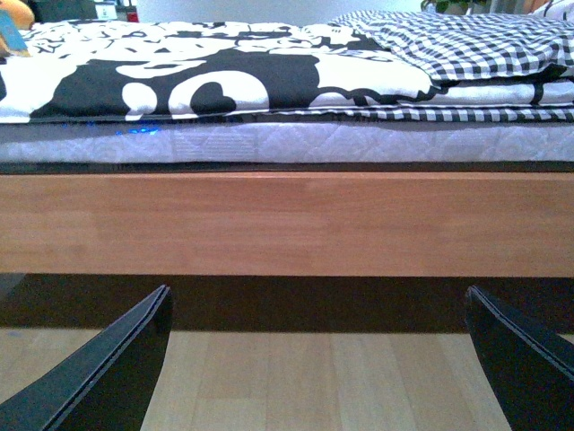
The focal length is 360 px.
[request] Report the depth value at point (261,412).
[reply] 58.6 centimetres
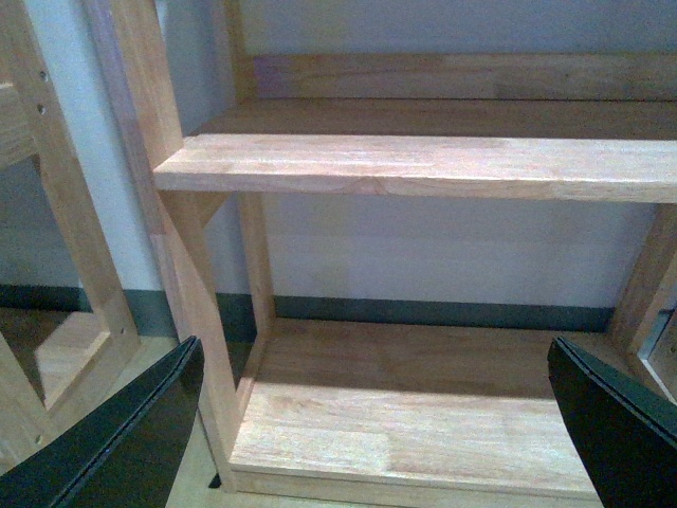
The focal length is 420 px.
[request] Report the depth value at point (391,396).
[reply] 65.4 centimetres
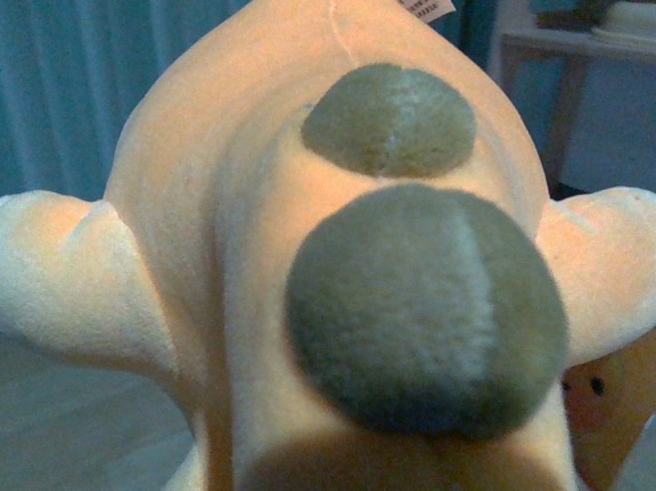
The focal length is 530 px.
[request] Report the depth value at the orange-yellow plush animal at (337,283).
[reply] 4.5 centimetres
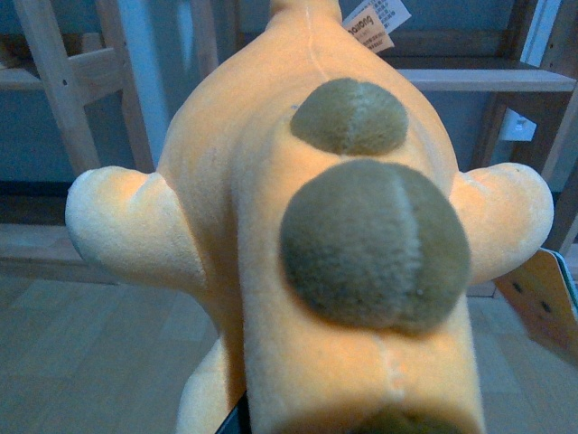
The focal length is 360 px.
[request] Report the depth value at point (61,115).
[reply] 68.4 centimetres
